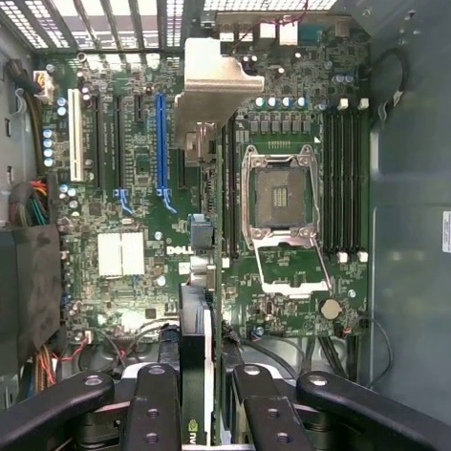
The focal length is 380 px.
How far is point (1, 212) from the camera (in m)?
0.286
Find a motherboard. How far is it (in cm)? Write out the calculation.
Position in the image: (292, 169)
Edge pixels: (59, 186), (367, 181)
Apparent size = √((367 − 59)² + (186 − 181)²) = 308 px
True size ≈ 30.1 cm
Distance = focal length × true size ÷ apparent size = 380 × 30.1 ÷ 308 = 37.1 cm
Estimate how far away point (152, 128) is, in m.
0.364
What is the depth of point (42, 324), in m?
0.304
